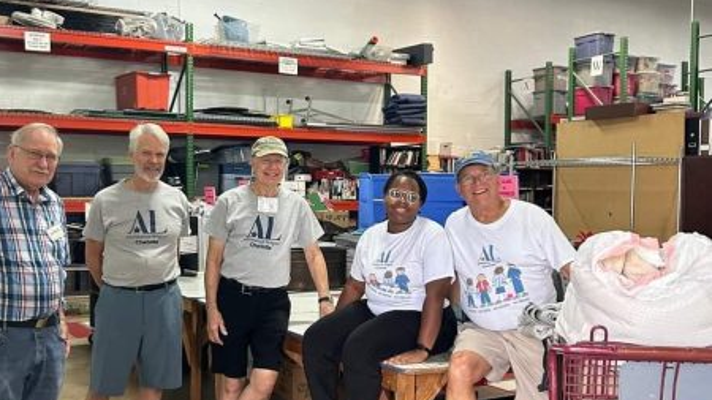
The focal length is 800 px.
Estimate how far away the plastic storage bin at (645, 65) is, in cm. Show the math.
Edge pixels: (636, 64), (658, 64)
True size ≈ 27.0 cm
Apparent size = 658 - 636 = 22 px
Depth = focal length × true size / apparent size = 800 × 27.0 / 22 = 981.8 cm
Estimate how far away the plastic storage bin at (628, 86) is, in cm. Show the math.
Edge pixels: (617, 72), (617, 99)
True size ≈ 32.4 cm
Apparent size = 99 - 72 = 27 px
Depth = focal length × true size / apparent size = 800 × 32.4 / 27 = 960.0 cm
